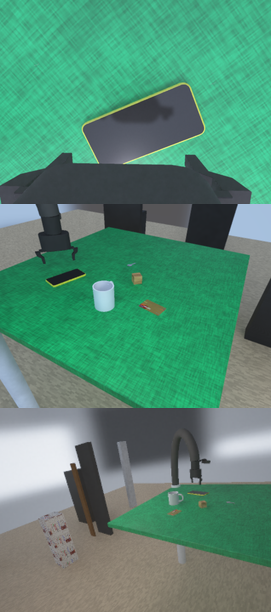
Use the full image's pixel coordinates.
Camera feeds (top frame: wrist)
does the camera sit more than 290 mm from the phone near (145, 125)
No.
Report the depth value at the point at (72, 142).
236 mm.
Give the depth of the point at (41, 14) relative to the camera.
206 mm.
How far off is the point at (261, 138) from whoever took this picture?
227 mm.
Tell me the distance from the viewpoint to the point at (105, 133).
223 mm.
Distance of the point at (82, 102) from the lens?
225 mm.
